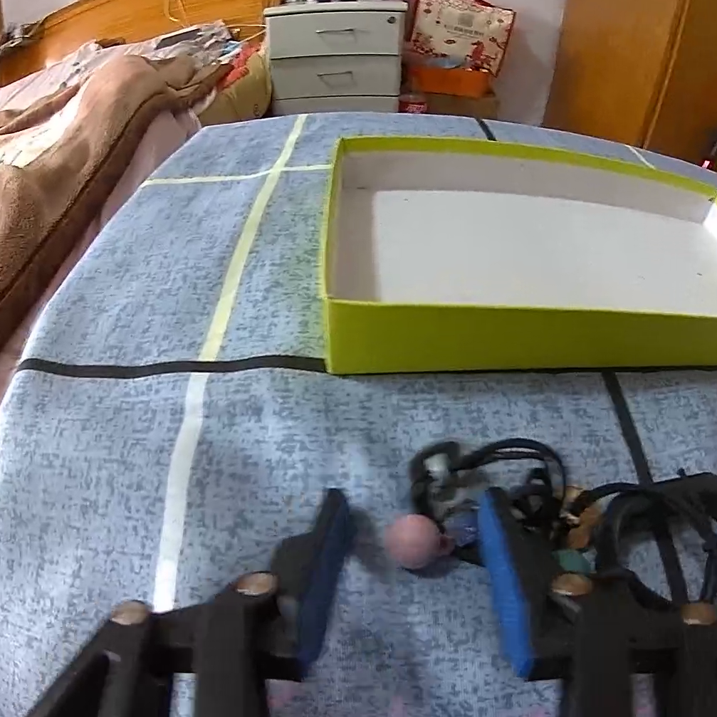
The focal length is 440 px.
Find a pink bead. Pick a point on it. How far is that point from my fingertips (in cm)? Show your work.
Where the fingertips would meet: at (411, 502), depth ≈ 13.1 cm
Pink bead: at (416, 541), depth ≈ 11.1 cm
Ahead = object depth - fingertip depth = 11.1 - 13.1 = -2.0 cm
Right of the fingertips ≈ 0.1 cm
Down from the fingertips ≈ 0.5 cm
Total distance = sqrt(ahead^2 + right^2 + down^2) = sqrt((-2.0)^2 + 0.1^2 + 0.5^2) = 2.1 cm
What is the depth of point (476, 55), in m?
1.198
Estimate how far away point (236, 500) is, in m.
0.121
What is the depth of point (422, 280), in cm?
18.7
